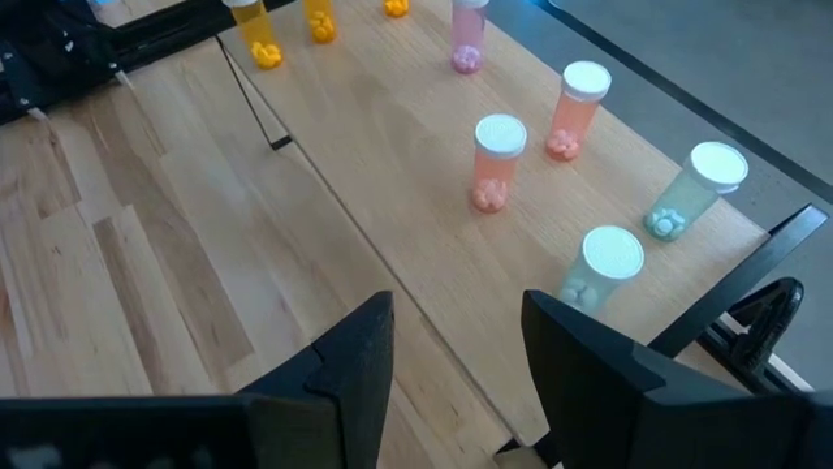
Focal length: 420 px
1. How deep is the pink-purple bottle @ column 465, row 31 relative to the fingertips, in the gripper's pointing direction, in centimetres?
23.6 cm.
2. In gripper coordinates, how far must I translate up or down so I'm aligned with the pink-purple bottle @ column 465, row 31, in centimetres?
Up by 8.6 cm.
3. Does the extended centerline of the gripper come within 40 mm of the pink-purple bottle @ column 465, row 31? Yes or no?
No.
